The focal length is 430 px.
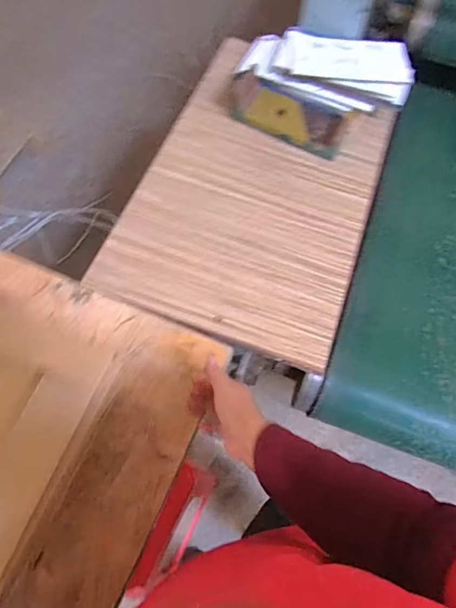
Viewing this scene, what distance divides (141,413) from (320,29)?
0.874m

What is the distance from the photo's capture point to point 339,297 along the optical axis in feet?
2.389

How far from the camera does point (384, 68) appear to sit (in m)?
0.889

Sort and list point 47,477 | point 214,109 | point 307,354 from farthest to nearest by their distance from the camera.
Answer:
1. point 214,109
2. point 307,354
3. point 47,477

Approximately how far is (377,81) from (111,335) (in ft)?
2.393

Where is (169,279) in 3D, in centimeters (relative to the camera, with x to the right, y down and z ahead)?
(-9.9, -4.1, 72.7)

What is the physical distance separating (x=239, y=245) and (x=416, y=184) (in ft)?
1.516

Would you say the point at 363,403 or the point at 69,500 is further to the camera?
the point at 363,403

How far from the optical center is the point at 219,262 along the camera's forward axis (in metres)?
0.751

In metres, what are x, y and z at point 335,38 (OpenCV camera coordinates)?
(0.233, -0.576, 0.935)

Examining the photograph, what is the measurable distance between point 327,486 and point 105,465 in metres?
0.300

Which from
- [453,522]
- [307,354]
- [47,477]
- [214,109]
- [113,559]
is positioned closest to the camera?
[453,522]

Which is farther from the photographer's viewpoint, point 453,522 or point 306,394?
point 306,394

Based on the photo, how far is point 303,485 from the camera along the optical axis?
42.2 centimetres

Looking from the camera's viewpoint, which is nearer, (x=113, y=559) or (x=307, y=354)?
(x=113, y=559)

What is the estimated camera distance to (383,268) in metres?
0.829

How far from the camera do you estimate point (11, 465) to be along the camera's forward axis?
0.396 metres

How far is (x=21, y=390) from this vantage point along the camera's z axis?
407 millimetres

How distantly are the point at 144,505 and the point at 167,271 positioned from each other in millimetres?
362

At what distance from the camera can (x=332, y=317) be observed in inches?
28.09

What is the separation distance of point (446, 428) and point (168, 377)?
0.453 m

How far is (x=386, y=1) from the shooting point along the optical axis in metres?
0.963

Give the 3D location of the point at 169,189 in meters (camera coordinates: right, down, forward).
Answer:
(-0.109, -0.215, 0.814)
